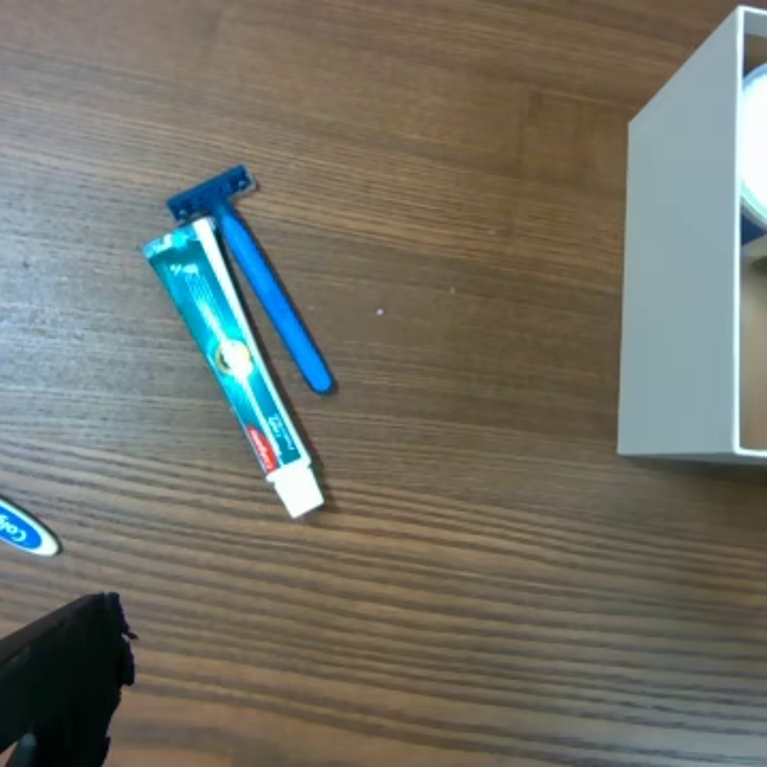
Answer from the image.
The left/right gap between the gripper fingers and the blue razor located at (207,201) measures 118 millimetres left.
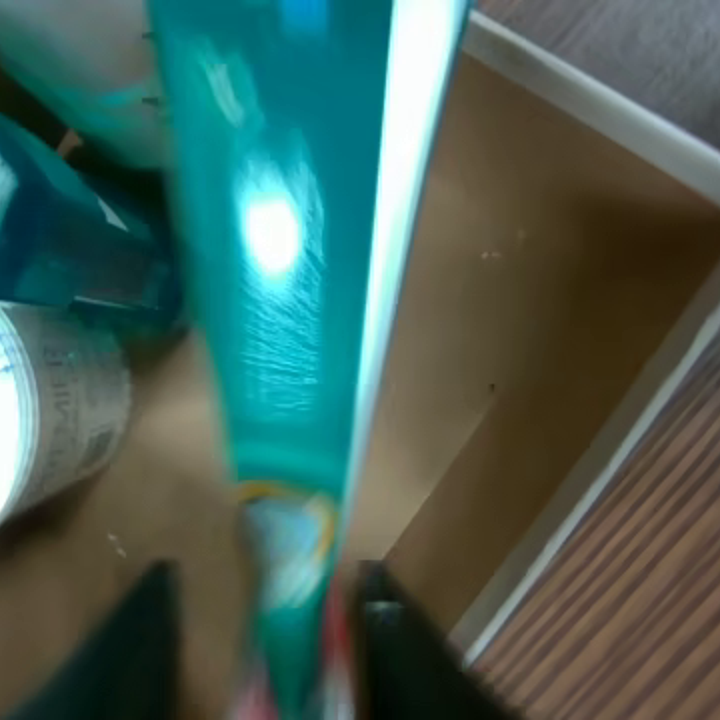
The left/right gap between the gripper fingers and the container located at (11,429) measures 64 millimetres left.
